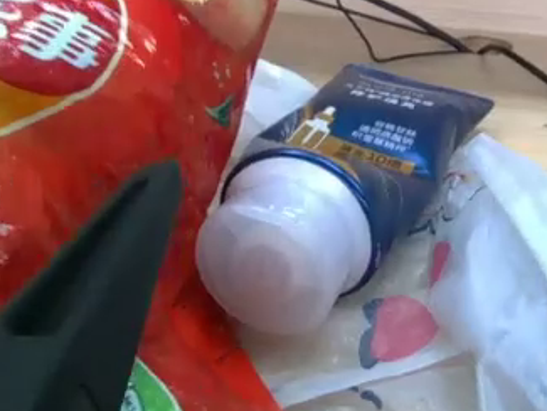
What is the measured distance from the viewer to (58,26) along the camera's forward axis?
0.435 feet

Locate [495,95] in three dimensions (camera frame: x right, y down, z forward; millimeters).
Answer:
(151, -75, 355)

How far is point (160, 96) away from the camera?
148 millimetres

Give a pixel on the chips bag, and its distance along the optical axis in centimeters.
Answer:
(7,144), 11.8 centimeters

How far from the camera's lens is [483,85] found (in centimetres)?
36.8

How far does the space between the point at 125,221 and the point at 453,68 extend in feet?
1.150

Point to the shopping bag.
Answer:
(512,329)

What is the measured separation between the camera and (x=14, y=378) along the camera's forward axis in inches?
2.81

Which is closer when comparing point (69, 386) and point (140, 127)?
point (69, 386)

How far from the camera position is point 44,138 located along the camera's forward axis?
125 millimetres

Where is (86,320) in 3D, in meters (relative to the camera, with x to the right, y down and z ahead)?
(-0.026, 0.016, 0.081)

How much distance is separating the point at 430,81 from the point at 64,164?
306mm

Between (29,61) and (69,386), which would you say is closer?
(69,386)

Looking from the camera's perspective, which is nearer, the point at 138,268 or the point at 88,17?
the point at 138,268

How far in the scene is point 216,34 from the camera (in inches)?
6.66

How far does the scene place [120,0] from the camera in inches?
5.76

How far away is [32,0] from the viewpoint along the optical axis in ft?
0.444

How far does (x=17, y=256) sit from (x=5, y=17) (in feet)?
0.179

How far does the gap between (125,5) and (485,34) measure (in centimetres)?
38.0
